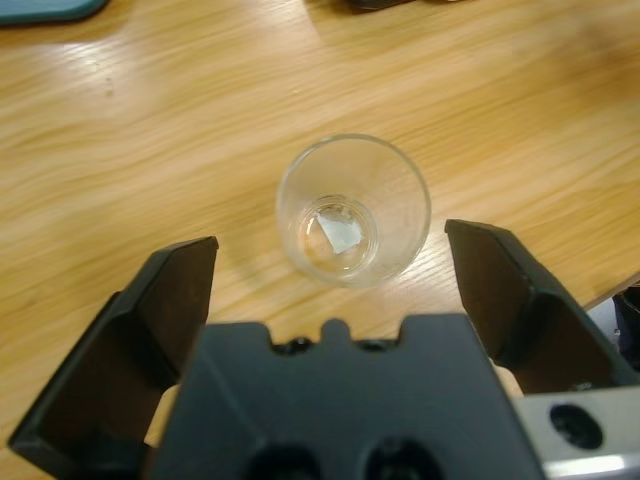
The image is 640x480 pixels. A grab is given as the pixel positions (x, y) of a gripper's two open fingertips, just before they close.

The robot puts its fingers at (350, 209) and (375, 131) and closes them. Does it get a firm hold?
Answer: Yes

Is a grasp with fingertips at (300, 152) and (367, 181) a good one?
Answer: No

